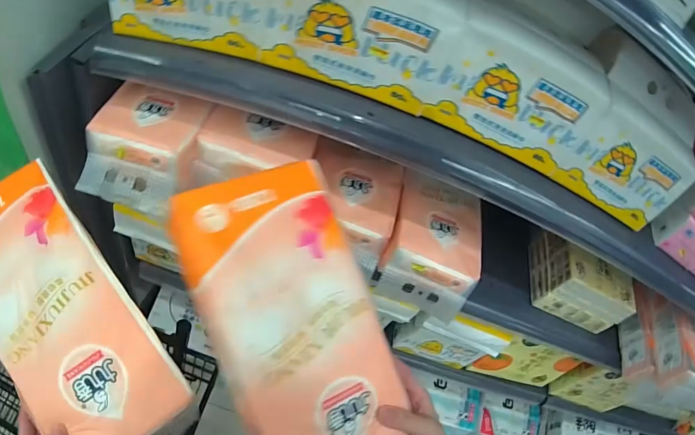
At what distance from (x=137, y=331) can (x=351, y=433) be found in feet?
0.769

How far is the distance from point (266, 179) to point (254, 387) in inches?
7.76

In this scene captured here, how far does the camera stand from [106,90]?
21.23 inches

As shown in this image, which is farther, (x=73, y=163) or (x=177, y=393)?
(x=73, y=163)

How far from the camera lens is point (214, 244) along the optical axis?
1.213 feet

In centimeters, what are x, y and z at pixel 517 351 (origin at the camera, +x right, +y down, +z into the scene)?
(44.4, 31.8, 97.8)

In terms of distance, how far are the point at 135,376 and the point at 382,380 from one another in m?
0.246

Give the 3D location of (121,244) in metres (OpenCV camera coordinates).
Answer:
(-0.527, 0.058, 0.895)

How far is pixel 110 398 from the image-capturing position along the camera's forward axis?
12.66 inches

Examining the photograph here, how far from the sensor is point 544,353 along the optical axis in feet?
3.255

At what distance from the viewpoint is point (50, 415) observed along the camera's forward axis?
0.284 meters

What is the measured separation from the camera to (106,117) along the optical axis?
0.530m

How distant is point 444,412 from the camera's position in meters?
1.458

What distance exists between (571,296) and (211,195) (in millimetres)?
732

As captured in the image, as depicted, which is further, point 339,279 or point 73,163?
point 73,163

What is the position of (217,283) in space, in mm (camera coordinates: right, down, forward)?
(-114, 58, 359)

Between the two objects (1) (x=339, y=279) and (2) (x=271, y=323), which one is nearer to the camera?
(2) (x=271, y=323)

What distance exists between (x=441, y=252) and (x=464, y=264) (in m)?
0.047

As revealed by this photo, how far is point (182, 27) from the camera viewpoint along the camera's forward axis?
454 mm

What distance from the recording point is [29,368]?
0.289m

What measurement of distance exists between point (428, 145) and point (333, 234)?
20.2 centimetres
